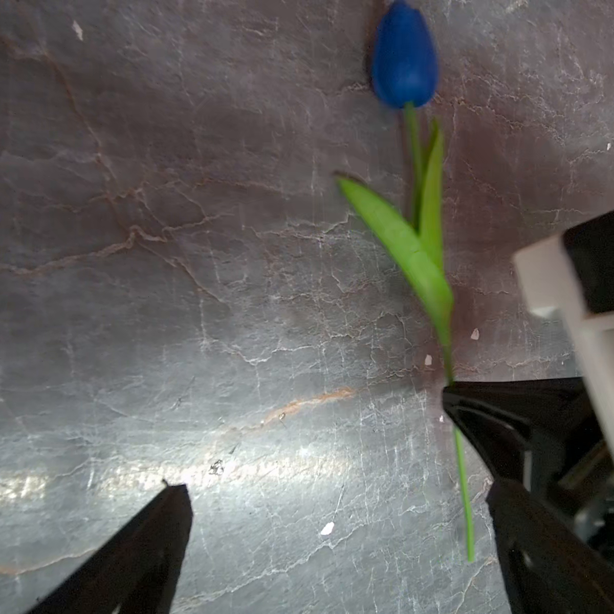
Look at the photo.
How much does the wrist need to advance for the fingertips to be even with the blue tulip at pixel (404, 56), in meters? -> Around 0.152 meters
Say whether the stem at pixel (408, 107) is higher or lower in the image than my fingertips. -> Higher
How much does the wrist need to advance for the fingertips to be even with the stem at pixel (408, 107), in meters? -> Around 0.164 meters
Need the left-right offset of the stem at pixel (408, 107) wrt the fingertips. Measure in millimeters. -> 39 millimeters to the right
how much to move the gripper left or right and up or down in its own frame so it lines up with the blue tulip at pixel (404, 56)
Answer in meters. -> 0.033 meters to the right; 0.115 meters up
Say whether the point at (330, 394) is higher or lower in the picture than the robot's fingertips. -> Higher
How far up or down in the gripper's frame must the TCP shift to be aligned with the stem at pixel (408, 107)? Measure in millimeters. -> 93 millimeters up
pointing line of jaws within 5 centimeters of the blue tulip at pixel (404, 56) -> No
